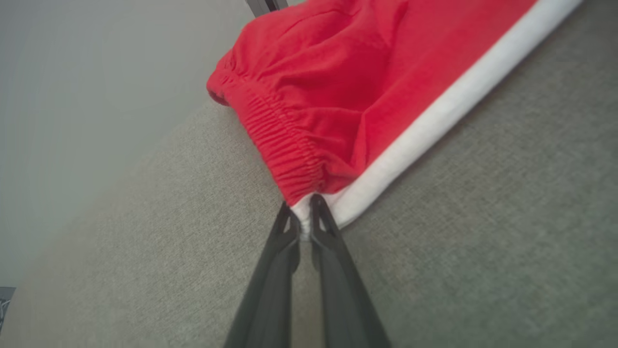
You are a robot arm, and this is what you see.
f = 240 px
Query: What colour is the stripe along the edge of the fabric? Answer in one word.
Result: White
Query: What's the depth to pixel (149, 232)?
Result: 173 mm
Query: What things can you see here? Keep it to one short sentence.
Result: A piece of clothing lies on a plain flat surface, with the gripper's two jaws at its edge.
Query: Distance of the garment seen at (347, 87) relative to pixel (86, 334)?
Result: 238 mm
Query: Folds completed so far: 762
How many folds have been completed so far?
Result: 762 folds
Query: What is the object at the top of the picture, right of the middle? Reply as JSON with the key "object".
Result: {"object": "garment"}
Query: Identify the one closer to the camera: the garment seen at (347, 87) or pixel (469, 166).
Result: pixel (469, 166)
